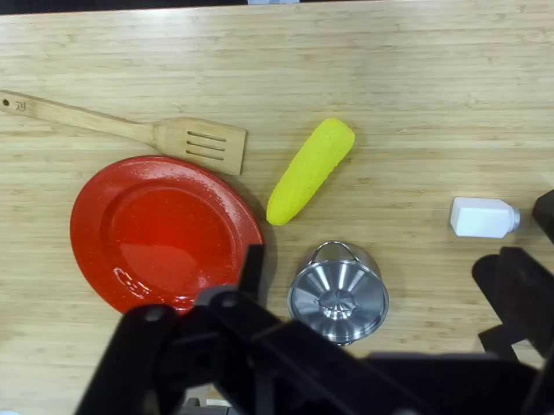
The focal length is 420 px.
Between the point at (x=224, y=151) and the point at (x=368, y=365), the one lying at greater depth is the point at (x=224, y=151).
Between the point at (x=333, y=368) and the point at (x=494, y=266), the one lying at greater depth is the point at (x=494, y=266).
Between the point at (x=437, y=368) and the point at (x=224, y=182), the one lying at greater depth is the point at (x=224, y=182).
